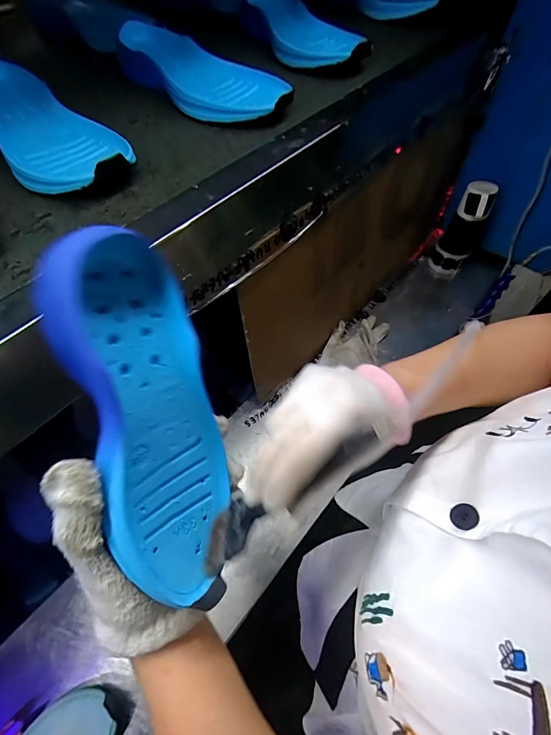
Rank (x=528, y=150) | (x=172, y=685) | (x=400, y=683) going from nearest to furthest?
1. (x=400, y=683)
2. (x=172, y=685)
3. (x=528, y=150)

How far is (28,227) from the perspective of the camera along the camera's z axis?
312 mm

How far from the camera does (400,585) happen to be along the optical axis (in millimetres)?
210

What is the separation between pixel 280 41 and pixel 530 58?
0.46 meters

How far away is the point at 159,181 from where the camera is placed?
352 mm

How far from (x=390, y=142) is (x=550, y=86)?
0.37m

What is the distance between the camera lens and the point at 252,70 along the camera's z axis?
429mm

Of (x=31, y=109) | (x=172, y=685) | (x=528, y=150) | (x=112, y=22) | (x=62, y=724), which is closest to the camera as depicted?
(x=172, y=685)

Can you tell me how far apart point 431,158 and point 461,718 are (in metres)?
0.86

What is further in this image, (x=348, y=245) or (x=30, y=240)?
(x=348, y=245)

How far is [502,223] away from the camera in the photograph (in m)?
0.78

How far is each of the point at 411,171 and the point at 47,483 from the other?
800 millimetres

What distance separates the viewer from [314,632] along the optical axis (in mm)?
343

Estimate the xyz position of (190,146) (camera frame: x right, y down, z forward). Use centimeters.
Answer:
(-9.7, -25.2, 38.9)

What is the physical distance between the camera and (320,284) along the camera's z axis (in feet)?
2.02

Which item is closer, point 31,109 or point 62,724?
point 31,109

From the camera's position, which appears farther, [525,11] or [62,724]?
[525,11]

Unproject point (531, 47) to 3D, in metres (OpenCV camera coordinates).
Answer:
(0.438, -0.547, 0.585)

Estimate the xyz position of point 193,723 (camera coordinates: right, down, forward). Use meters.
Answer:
(-0.048, 0.210, 0.202)

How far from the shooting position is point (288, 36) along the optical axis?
486mm

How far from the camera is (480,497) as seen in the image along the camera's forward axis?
22.3 centimetres

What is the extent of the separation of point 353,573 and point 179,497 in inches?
7.95

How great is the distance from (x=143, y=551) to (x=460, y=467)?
0.22 m
